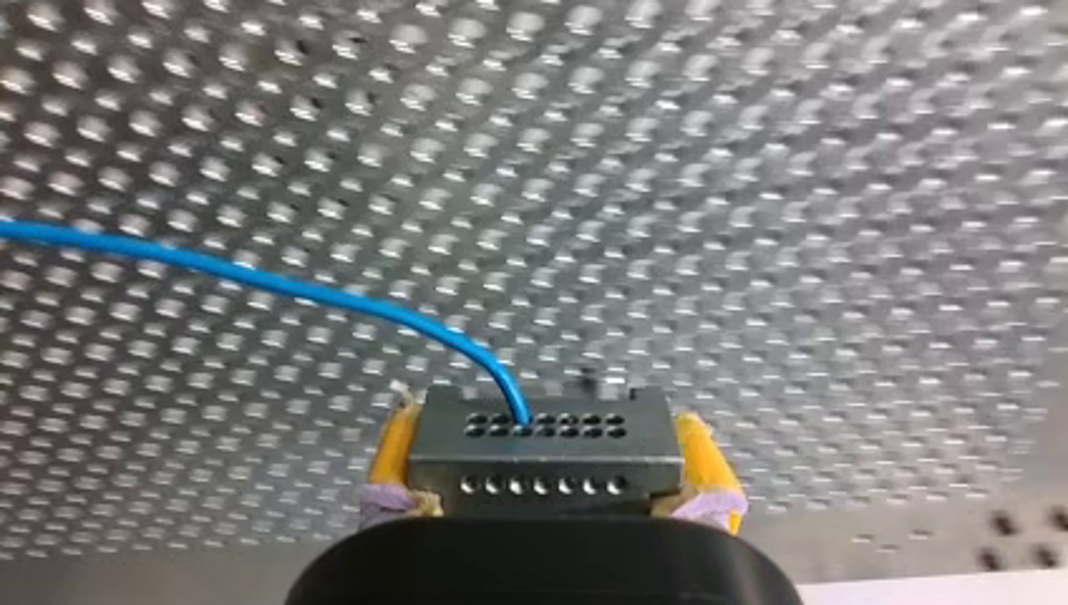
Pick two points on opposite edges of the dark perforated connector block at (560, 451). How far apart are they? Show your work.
Physical size ~ 4.2 cm
Edges: (414, 451), (678, 451)
Size in pixels = 678 - 414 = 264 px
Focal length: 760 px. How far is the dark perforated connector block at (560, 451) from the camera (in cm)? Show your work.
Distance from the camera = focal length * physical size / size in pixels = 760 * 4.2 / 264 = 12.1 cm
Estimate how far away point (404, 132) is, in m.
0.28
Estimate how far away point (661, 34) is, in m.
0.26
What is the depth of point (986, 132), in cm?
27.6
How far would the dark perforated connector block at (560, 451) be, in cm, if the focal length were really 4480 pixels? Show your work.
Distance from the camera = focal length * physical size / size in pixels = 4480 * 4.2 / 264 = 71.3 cm
